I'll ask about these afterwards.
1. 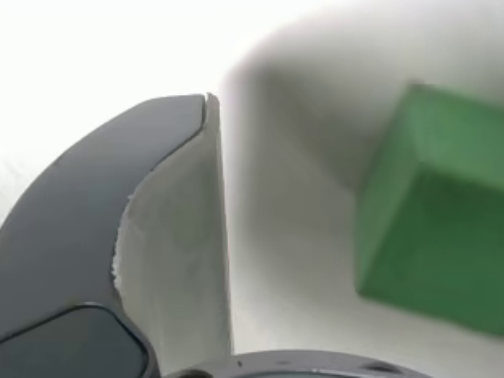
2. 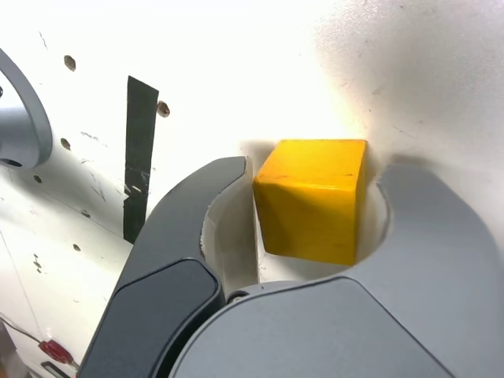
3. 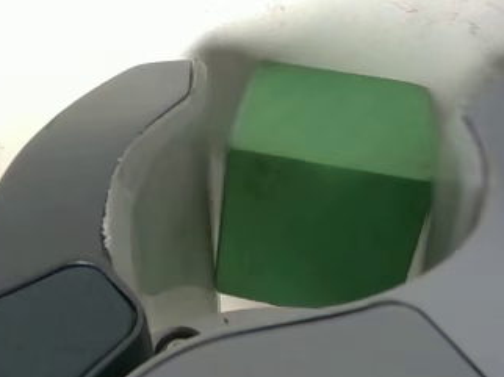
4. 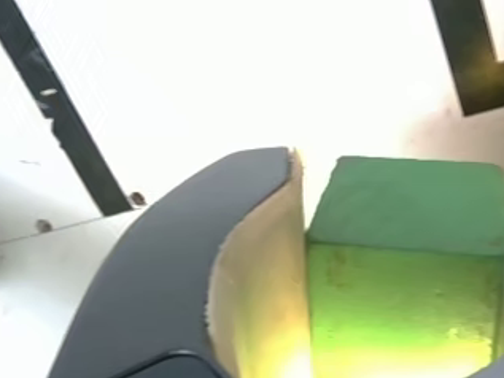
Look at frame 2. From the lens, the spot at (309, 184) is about 11.4 cm away.
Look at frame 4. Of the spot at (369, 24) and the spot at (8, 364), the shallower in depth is the spot at (369, 24).
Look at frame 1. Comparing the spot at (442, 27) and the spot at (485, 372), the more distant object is the spot at (485, 372).
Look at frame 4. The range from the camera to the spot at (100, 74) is 29.2 cm.
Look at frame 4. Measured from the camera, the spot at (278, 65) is 26.2 cm away.
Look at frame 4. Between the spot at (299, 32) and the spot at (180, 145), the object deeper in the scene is the spot at (180, 145).
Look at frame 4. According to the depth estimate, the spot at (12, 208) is 35.0 cm from the camera.
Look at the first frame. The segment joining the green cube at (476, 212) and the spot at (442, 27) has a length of 4.8 cm.
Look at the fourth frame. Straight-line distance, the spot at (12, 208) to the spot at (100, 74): 10.6 cm.
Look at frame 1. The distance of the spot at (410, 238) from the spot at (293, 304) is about 8.1 cm.
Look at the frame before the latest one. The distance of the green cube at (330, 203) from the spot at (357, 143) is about 1.3 cm.
